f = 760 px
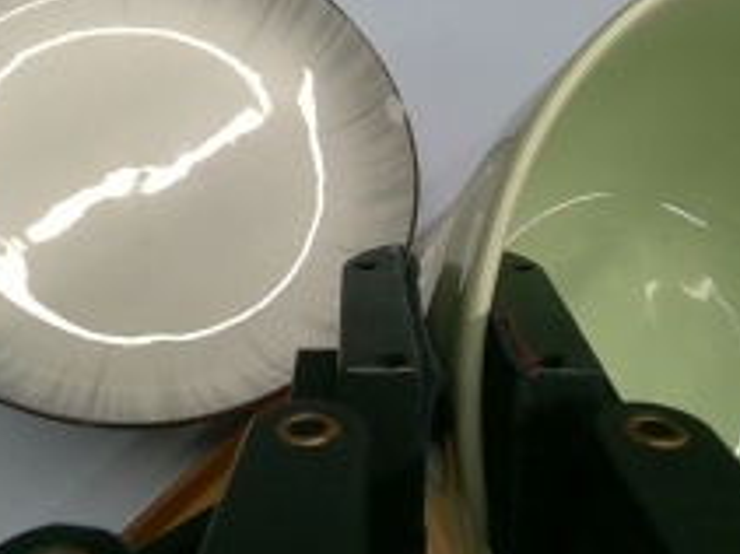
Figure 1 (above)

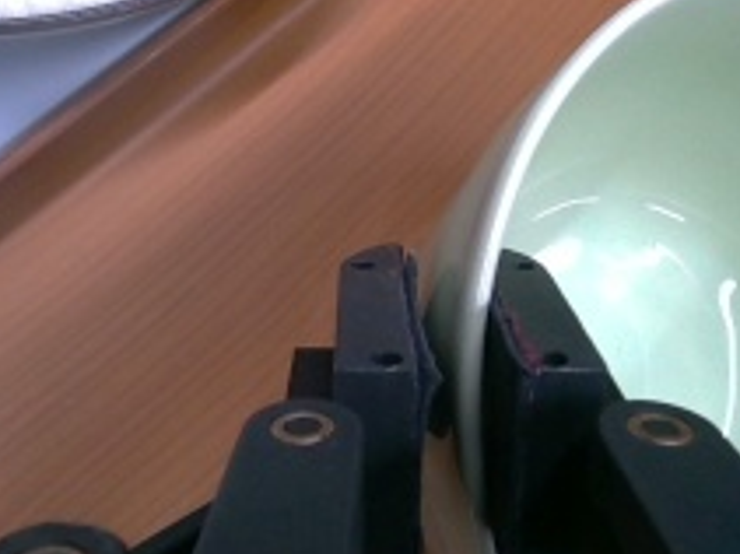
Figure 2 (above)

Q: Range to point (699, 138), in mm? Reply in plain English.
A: Point (699, 138) lies at roughly 178 mm from the camera.
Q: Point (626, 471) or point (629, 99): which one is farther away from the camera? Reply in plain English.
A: Looking at point (626, 471) and point (629, 99), the one further back is point (629, 99).
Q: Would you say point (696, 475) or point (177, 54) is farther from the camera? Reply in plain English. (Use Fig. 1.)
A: Seen from the camera, of point (696, 475) and point (177, 54) the further one is point (177, 54).
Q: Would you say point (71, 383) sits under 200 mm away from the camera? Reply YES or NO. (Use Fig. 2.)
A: YES
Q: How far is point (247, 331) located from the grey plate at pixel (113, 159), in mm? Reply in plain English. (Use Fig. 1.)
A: As the crow flies, point (247, 331) to the grey plate at pixel (113, 159) is 84 mm.
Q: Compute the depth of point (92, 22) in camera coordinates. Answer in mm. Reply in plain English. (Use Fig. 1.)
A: Point (92, 22) lies at roughly 298 mm from the camera.
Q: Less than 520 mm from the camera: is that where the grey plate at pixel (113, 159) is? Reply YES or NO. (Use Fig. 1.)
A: YES
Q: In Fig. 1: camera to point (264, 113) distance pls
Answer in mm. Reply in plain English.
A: The image puts point (264, 113) at a depth of 319 mm.
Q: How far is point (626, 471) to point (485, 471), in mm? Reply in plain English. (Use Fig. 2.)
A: A string stretched from point (626, 471) to point (485, 471) would measure 24 mm.
